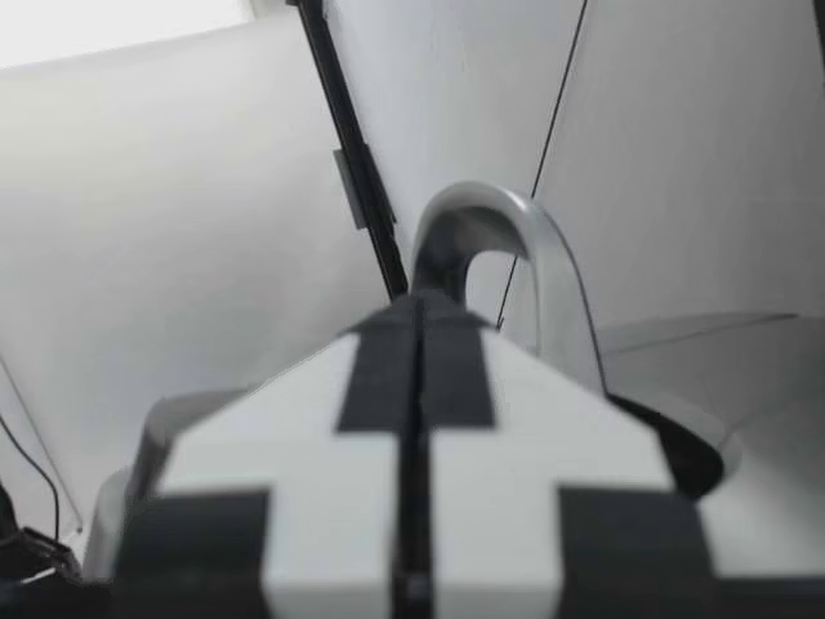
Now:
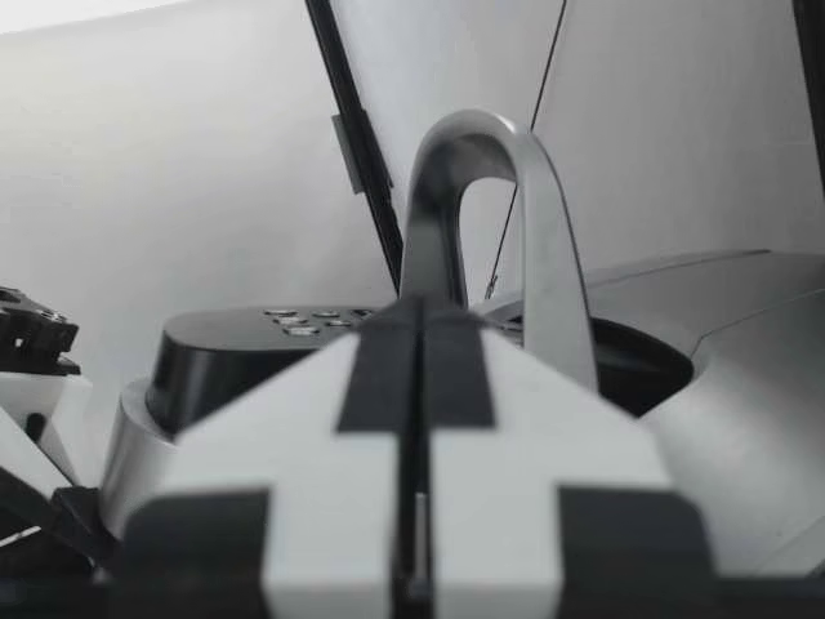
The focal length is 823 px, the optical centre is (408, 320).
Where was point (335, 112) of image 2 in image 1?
[336, 146]
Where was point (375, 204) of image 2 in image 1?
[378, 240]
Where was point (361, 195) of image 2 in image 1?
[364, 231]
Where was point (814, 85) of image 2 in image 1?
out of view
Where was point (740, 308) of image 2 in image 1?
[770, 390]
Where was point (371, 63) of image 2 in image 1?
[373, 98]
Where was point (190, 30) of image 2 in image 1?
[188, 64]
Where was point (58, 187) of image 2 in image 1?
[53, 223]
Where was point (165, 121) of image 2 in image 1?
[163, 156]
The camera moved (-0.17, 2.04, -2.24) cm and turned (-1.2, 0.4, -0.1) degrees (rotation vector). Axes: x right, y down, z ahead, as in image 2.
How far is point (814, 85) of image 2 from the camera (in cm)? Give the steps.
Match in image 1: out of view, so can't triangulate
Depth: about 30.7 cm
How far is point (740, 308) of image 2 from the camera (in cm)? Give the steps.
Match in image 1: (770, 390)
Lens distortion: small
Without the rotation = (770, 390) rotated by (1.2, -0.4, 0.1) degrees = (762, 373)
Shift in y = 373 - 308 = 65 px
Pixels from centre = 373 - 320 = 53 px
Depth = (focal length * move down - pixels from centre * move ahead) / shift = (823 * 2.04 - 53 * (-2.24)) / 65 = (1678.92 - (-118.72)) / 65 = 1797.64 / 65 = 27.7 cm
